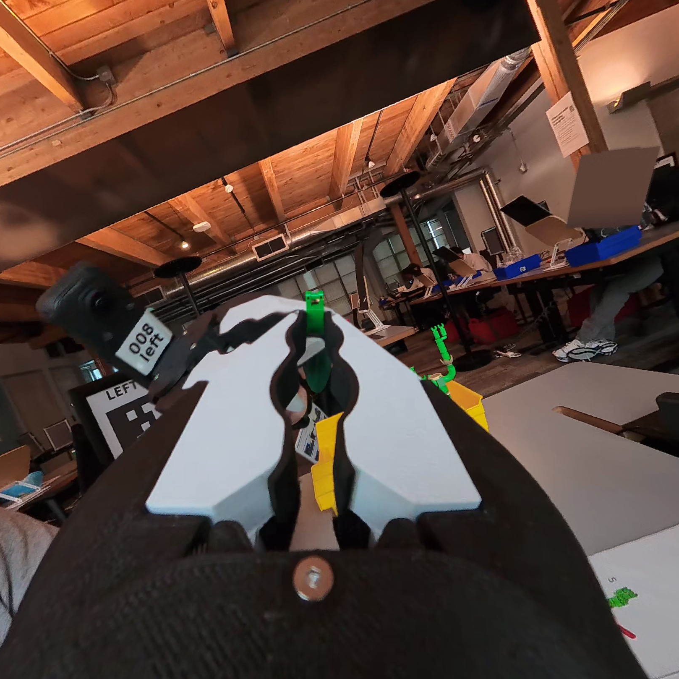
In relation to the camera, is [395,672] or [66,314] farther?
[66,314]

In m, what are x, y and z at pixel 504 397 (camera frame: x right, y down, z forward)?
(0.345, 0.124, 0.738)

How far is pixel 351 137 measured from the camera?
4567 mm

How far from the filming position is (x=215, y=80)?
8.694 ft

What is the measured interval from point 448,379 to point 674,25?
7.67 meters

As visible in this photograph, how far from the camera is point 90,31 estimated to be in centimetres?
226.9

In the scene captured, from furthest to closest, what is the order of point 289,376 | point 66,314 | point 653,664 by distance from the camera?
point 653,664 → point 66,314 → point 289,376

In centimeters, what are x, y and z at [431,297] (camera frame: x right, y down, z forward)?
(117.5, -53.2, 450.1)

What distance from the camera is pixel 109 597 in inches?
1.87

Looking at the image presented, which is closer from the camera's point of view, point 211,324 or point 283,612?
point 283,612

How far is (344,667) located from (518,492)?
4.5cm

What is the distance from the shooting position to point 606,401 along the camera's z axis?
575 mm

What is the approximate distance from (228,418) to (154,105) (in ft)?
11.39

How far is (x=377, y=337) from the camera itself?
196.4 centimetres

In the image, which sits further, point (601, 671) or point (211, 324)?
point (211, 324)

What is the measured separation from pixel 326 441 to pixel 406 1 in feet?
11.77

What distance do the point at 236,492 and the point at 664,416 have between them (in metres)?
0.55

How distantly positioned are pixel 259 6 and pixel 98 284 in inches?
141.02

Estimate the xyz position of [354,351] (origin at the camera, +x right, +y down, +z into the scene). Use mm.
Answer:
(4, 4, 107)

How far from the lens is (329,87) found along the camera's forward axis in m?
2.75

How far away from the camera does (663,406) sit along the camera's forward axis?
423 millimetres

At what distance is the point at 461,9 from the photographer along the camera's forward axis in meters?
2.77

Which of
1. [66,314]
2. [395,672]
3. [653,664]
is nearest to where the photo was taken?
[395,672]
